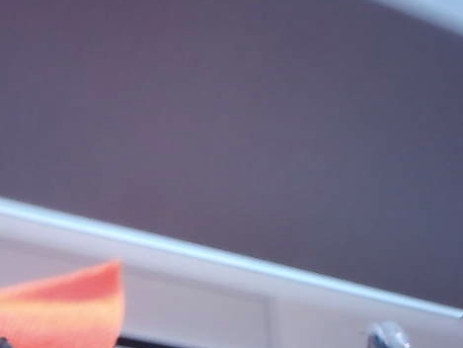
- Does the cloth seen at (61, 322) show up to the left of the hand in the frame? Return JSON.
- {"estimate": true}
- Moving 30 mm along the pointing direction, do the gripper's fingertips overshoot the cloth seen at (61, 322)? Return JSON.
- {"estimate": false}
